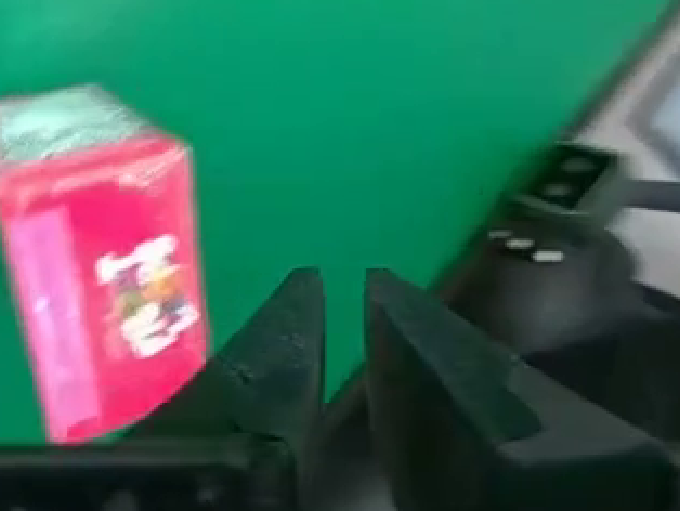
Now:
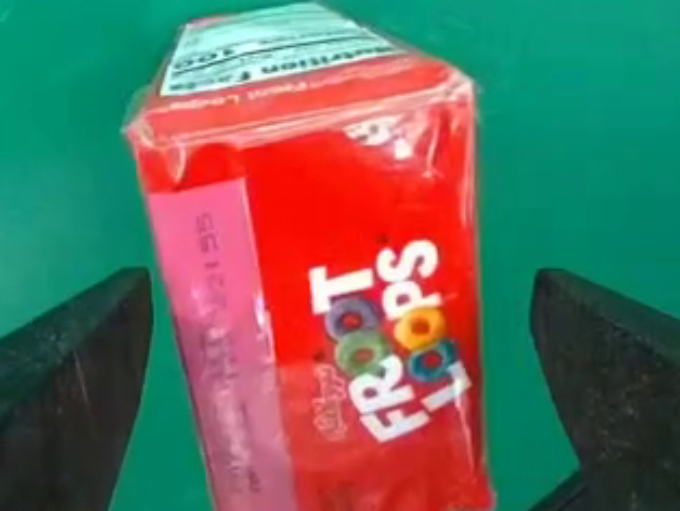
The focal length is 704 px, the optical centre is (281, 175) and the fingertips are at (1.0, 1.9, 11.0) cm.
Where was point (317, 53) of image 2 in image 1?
[96, 135]
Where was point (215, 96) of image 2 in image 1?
[42, 162]
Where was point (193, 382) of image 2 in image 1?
[30, 330]
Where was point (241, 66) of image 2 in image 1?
[51, 143]
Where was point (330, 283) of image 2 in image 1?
[112, 264]
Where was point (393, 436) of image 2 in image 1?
[152, 352]
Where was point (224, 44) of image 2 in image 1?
[34, 127]
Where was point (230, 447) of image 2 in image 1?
[60, 363]
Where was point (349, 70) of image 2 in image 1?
[116, 144]
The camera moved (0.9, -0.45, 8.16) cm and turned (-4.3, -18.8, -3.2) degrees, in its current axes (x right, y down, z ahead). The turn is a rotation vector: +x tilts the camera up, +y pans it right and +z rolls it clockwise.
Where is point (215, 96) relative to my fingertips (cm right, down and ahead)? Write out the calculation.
Match in image 1: (42, 162)
Lens distortion: small
With the camera's turn undone = (42, 162) rotated by (4.3, 18.8, 3.2) degrees = (284, 104)
Shift in x = 284 - 215 = 69 px
Pixels from centre = 284 - 281 = 3 px
Depth = (focal length × move right - pixels from centre × move ahead) / shift = (704 × 0.9 - 3 × 8.16) / 69 = (633.6 - 24.48) / 69 = 609.12 / 69 = 8.8 cm
Right of the camera = (x - centre x) × depth / focal length = (215 - 281) × 8.8 / 704 = -0.8 cm
Down from the camera = (y - centre y) × depth / focal length = (96 - 175) × 8.8 / 704 = -1.0 cm
From the fingertips = (right, down, depth) - fingertips = (-0.8, -1.0, 8.8) - (1.0, 1.9, 11.0) = (-1.8, -2.9, -2.2) cm
Between the fingers? no
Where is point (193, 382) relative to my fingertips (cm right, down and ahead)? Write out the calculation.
Match in image 1: (30, 330)
Lens distortion: small
With the camera's turn undone = (30, 330) rotated by (4.3, 18.8, 3.2) degrees = (266, 261)
Shift in y = 261 - 382 = -121 px
Pixels from centre = 261 - 175 = 86 px
Depth = (focal length × move down - pixels from centre × move ahead) / shift = (704 × (-0.45) - 86 × 8.16) / (-121) = (-316.8 - 701.76) / (-121) = -1018.56 / (-121) = 8.4 cm
Right of the camera = (x - centre x) × depth / focal length = (193 - 281) × 8.4 / 704 = -1.1 cm
Down from the camera = (y - centre y) × depth / focal length = (382 - 175) × 8.4 / 704 = 2.5 cm
From the fingertips = (right, down, depth) - fingertips = (-1.1, 2.5, 8.4) - (1.0, 1.9, 11.0) = (-2.1, 0.6, -2.6) cm
Between the fingers? maybe
